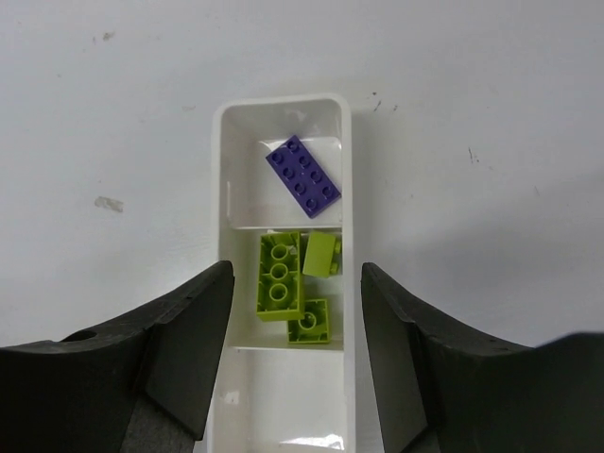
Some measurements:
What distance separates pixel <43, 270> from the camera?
~35.0 cm.
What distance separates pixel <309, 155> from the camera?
~30.3 cm.
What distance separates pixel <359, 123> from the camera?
~31.0 cm.
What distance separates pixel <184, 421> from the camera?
~9.7 cm.
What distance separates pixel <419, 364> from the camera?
~7.0 cm.
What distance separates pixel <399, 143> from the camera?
~30.2 cm.
